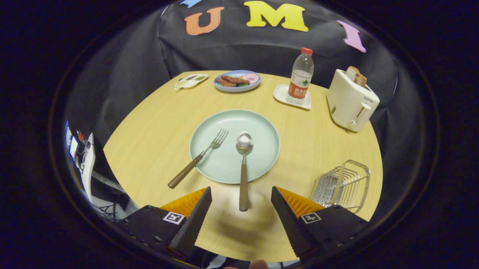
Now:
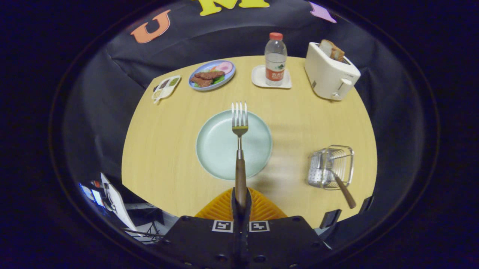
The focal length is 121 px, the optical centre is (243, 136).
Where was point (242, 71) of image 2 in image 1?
[266, 85]
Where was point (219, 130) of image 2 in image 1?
[223, 128]
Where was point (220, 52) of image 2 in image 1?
[252, 66]
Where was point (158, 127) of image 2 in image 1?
[165, 110]
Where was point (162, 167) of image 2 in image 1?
[147, 146]
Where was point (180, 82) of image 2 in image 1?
[206, 79]
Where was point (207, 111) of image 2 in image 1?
[219, 109]
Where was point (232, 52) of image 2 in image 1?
[263, 69]
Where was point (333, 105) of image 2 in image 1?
[348, 136]
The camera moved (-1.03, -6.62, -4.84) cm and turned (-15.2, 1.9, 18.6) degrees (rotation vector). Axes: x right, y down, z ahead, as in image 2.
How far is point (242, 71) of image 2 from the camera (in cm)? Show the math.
In image 1: (266, 85)
Lens distortion: too large to triangulate
Estimated depth ≈ 43.1 cm
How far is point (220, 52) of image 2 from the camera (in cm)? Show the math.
In image 1: (252, 66)
Lens distortion: too large to triangulate
Estimated depth ≈ 51.8 cm
